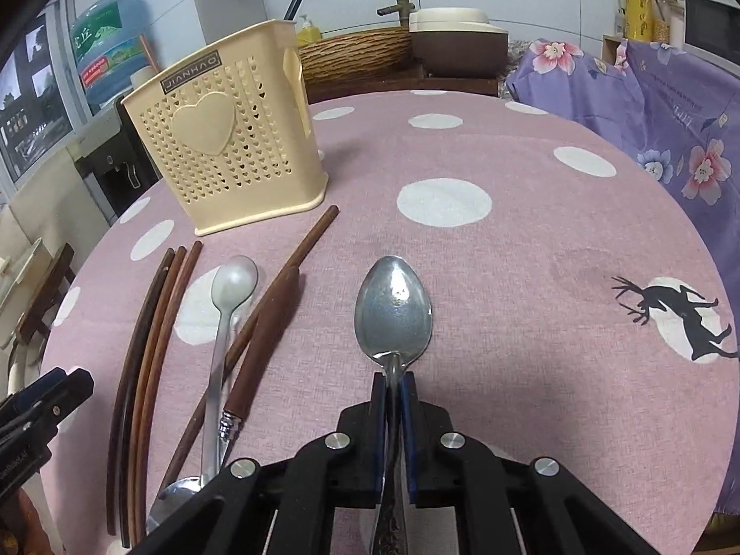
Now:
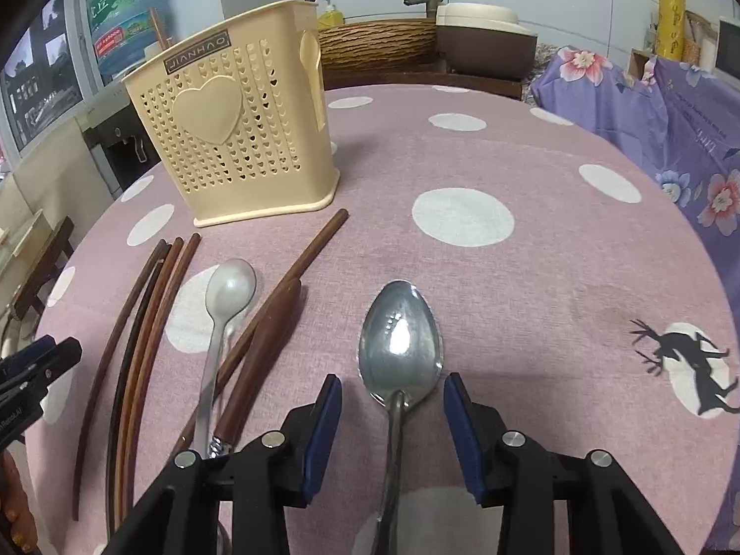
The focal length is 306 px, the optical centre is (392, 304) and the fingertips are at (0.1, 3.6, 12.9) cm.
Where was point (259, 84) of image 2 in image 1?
[249, 97]
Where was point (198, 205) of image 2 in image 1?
[198, 215]
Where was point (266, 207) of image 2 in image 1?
[262, 211]
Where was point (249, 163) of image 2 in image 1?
[244, 171]
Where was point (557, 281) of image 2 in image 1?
[536, 249]
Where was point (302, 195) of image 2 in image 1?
[295, 197]
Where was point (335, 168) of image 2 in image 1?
[324, 171]
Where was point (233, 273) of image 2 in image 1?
[235, 269]
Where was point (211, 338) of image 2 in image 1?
[219, 327]
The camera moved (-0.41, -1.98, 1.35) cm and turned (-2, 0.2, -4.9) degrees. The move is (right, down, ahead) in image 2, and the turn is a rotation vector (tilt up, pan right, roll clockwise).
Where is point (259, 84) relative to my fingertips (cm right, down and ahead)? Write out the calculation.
Same point in image 1: (249, 97)
Lens distortion: too large to triangulate
Depth ≈ 13.7 cm
Right of the camera ≈ -8.1 cm
Down from the camera ≈ -13.4 cm
From the fingertips = (right, down, depth) - fingertips = (-8.1, -13.4, 13.7) - (0.1, 3.6, 12.9) = (-8.2, -17.0, 0.8) cm
Between the fingers? no
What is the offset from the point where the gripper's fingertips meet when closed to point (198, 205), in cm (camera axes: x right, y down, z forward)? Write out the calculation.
Same point in image 1: (198, 215)
Lens distortion: too large to triangulate
Depth ≈ 21.3 cm
Right of the camera ≈ -16.6 cm
Down from the camera ≈ -8.4 cm
From the fingertips = (right, down, depth) - fingertips = (-16.6, -8.4, 21.3) - (0.1, 3.6, 12.9) = (-16.7, -12.0, 8.4) cm
Between the fingers? no
